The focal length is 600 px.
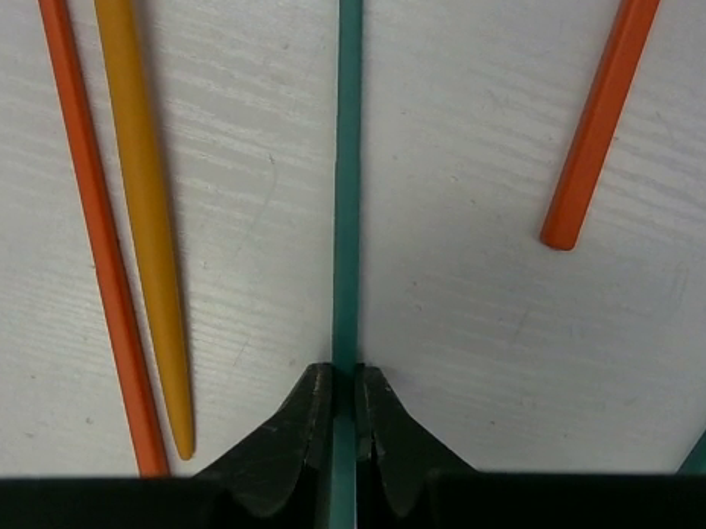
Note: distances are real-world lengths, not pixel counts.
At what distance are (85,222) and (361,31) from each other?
0.075 meters

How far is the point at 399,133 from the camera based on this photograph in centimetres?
13.4

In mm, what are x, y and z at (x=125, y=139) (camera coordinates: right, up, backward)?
(-49, 27, -129)

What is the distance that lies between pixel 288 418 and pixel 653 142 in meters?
0.099

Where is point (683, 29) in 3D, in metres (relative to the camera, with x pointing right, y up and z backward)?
(0.069, 0.049, -0.127)

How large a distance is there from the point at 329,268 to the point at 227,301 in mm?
26

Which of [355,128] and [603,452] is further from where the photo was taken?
[603,452]

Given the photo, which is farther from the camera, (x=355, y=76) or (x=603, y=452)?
(x=603, y=452)

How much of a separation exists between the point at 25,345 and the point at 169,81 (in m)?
0.076

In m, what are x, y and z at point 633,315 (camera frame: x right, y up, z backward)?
(0.067, -0.012, -0.144)

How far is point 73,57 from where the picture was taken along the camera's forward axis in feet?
0.423

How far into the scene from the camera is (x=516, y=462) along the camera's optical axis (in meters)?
0.155

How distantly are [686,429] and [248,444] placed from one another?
11.9 centimetres

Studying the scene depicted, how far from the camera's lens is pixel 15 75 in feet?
0.432

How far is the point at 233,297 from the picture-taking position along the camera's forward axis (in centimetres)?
14.4

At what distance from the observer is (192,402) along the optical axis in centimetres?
15.2

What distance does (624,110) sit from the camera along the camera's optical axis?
0.432 ft

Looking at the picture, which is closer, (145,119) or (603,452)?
(145,119)

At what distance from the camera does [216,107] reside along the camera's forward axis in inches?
5.23

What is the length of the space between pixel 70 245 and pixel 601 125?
0.123m

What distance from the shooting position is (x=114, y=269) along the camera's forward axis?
0.458ft
